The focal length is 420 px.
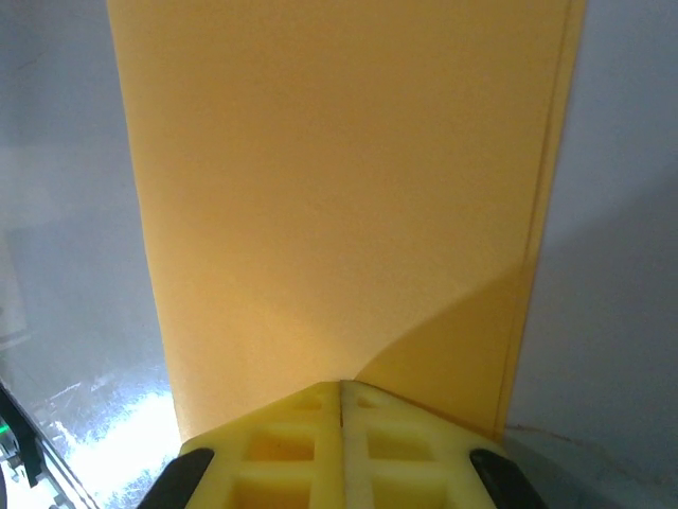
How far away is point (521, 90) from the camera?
2.16 inches

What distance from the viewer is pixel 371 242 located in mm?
77

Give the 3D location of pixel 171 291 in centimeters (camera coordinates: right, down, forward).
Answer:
(-5.0, 1.1, 12.5)

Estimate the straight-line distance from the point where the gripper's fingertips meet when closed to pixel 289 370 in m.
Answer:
0.02

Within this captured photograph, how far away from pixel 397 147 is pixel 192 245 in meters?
0.07

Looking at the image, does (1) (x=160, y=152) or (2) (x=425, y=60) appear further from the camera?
(1) (x=160, y=152)

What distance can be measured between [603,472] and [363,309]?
0.152 ft

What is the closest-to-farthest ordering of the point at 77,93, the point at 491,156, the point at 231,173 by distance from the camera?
the point at 491,156 < the point at 231,173 < the point at 77,93

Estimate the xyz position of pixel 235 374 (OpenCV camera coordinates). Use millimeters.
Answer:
(-29, 34, 117)

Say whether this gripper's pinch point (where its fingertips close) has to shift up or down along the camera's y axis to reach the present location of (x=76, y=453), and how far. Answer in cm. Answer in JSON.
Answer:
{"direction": "down", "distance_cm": 8.9}

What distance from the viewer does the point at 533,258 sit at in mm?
60

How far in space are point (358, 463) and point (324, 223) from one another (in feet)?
0.14

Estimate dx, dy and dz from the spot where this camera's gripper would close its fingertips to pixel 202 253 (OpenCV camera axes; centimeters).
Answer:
(-3.7, -3.4, 1.6)

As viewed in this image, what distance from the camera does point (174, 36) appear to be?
0.302 feet

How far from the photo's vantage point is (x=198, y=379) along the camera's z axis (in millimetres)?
131

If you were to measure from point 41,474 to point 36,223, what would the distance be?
0.897 feet

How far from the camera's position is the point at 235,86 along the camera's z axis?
0.09 meters

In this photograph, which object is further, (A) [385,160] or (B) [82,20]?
(B) [82,20]

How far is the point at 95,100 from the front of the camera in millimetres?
120

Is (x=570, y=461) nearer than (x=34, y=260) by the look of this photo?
Yes

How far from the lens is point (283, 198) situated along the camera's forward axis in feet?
0.28

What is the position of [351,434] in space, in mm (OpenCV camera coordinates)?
(2, 30, 68)

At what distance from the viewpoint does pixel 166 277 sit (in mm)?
124

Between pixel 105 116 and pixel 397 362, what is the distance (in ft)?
0.35

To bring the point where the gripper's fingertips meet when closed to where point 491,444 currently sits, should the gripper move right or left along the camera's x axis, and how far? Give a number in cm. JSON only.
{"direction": "right", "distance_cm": 2.3}

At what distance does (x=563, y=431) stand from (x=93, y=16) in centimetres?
14.2

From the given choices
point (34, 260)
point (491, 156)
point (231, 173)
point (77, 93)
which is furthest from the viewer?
point (34, 260)
